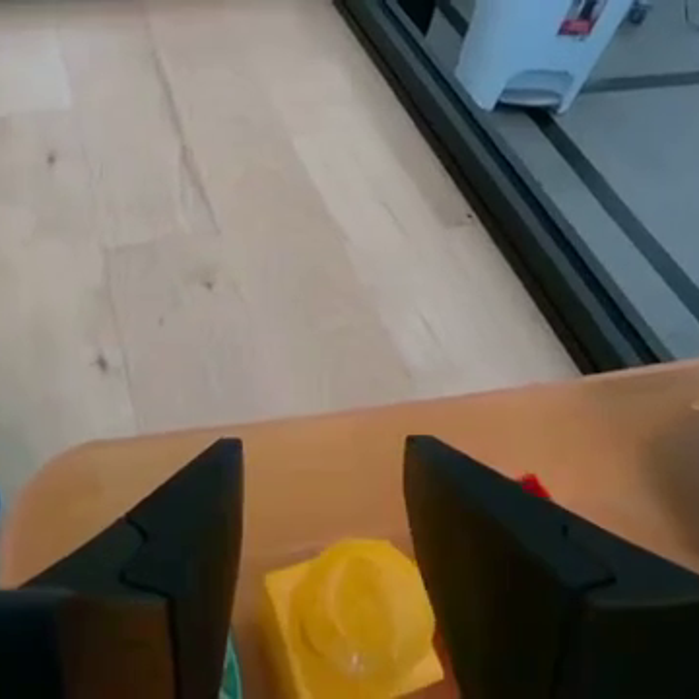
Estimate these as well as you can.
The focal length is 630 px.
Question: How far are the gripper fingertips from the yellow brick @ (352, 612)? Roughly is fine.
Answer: 3 cm

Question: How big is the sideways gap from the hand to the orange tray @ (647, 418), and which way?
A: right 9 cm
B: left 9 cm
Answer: A: right 9 cm

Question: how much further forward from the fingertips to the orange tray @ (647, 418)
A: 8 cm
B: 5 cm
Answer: B: 5 cm

